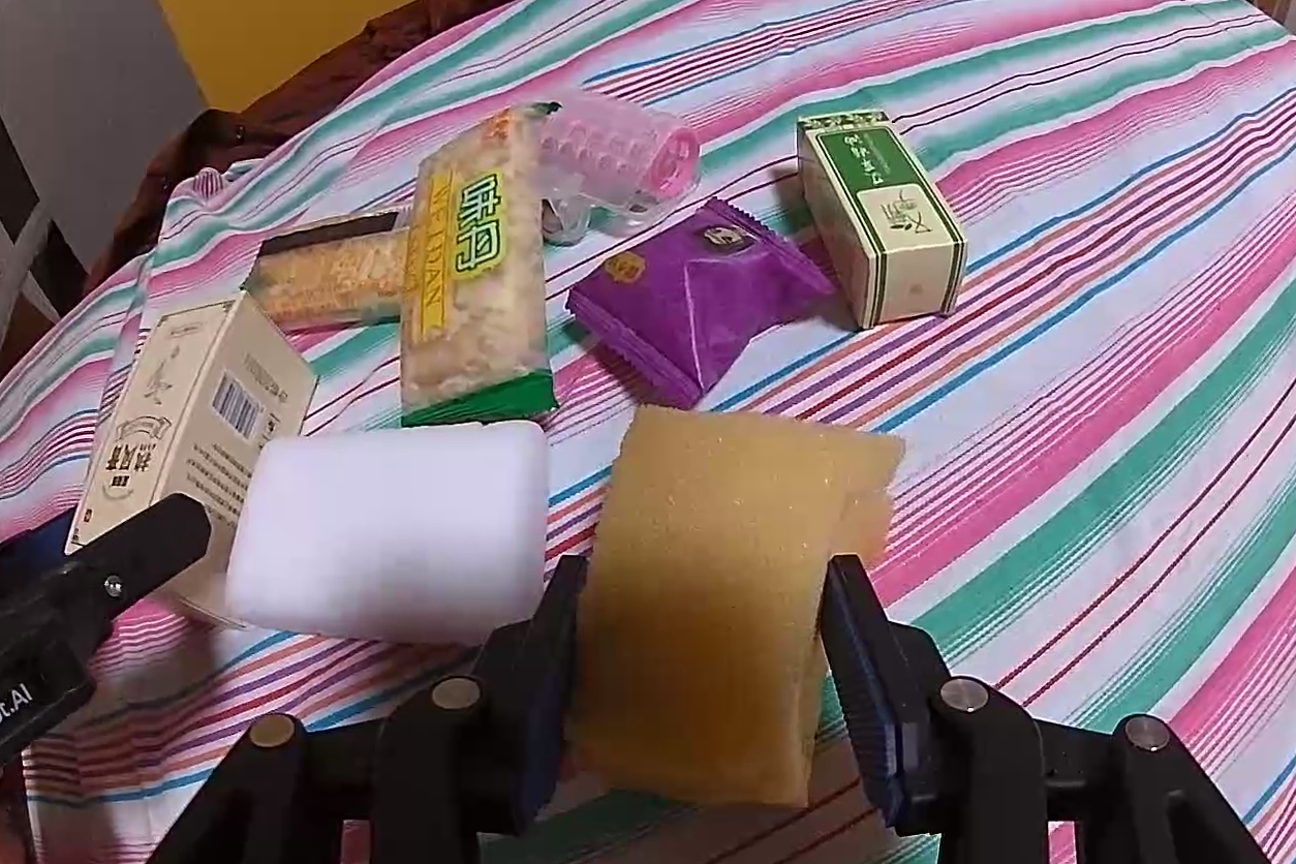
1. Of the white foam block at (x=390, y=532) and the yellow sponge, how many sit further right in the photo than the yellow sponge: one or none?
None
2. Pushing the small green box at (x=895, y=243) rightward: does that bring it nearer the image centre?
No
3. If the white foam block at (x=390, y=532) is struck on the side facing toward the yellow sponge, which way does it get knocked from the camera's view, right or left?
Left
